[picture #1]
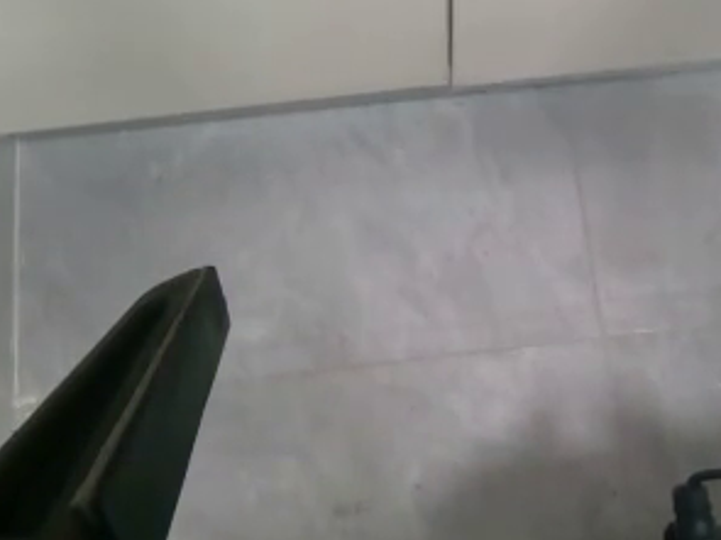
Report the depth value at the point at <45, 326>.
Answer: 79.6 cm.
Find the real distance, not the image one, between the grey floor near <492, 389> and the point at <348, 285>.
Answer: 17.2 cm.
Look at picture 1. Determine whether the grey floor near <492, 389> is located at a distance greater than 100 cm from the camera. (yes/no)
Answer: No.
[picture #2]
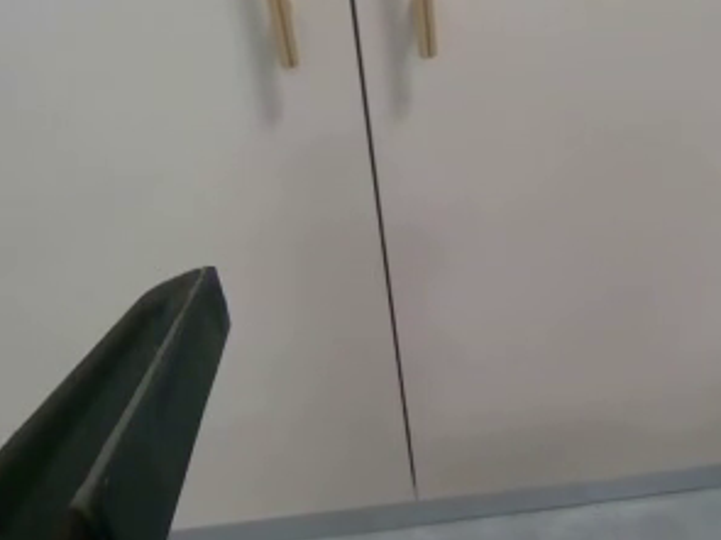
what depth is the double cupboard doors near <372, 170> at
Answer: 54.2 cm.
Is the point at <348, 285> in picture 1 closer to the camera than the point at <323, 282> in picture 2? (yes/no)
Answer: No.
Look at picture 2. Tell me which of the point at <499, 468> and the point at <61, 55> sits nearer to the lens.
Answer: The point at <61, 55>.
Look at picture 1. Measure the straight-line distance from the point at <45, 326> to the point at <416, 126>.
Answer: 40.4 cm.
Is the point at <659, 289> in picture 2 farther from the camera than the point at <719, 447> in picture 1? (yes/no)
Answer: No.
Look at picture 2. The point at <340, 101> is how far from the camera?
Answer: 51.1 cm.
